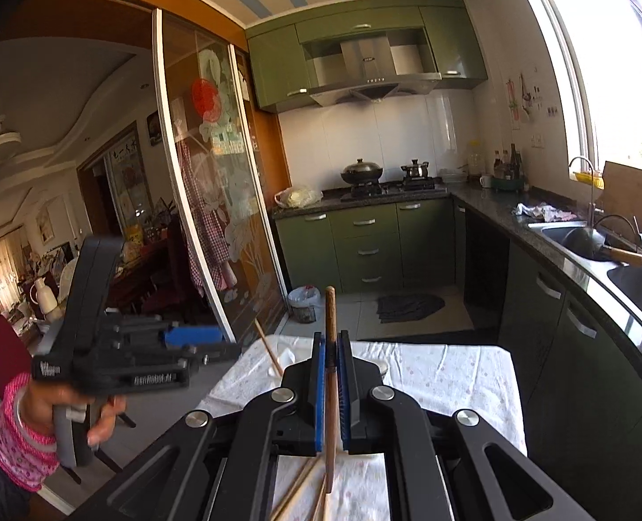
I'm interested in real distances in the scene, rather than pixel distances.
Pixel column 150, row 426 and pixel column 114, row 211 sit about 10.7ft from each other.
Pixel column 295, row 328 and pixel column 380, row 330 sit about 2.0ft from each other.
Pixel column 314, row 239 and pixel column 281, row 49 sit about 5.0ft from each other.
